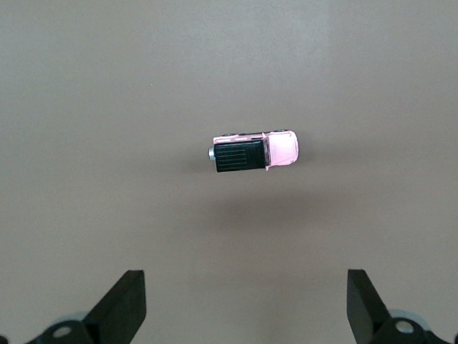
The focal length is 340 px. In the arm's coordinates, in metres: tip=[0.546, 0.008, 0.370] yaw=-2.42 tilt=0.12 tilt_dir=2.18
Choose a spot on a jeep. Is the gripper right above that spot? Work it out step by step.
Jeep: at (253, 152)
Going straight down, the gripper lands at: (264, 141)
Error right in the image ≈ -0.015 m
Error up in the image ≈ -0.014 m
Image right, in the arm's axes = (cos(yaw), sin(yaw)) = (cos(-2.42), sin(-2.42)) = (-0.751, -0.661)
Image up, in the arm's axes = (-sin(yaw), cos(yaw)) = (0.661, -0.751)
Move = error right * image right + error up * image up = -0.015 * (-0.751, -0.661) + (-0.014) * (0.661, -0.751) = (0.002, 0.020) m
Goal = tip + move = (0.546, 0.008) + (0.002, 0.020) = (0.548, 0.028) m
Length of the move = sqrt(0.002^2 + 0.020^2) = 0.02010 m
Lined up (within 0.02 m)? 0.02010 >= 0.02, so no
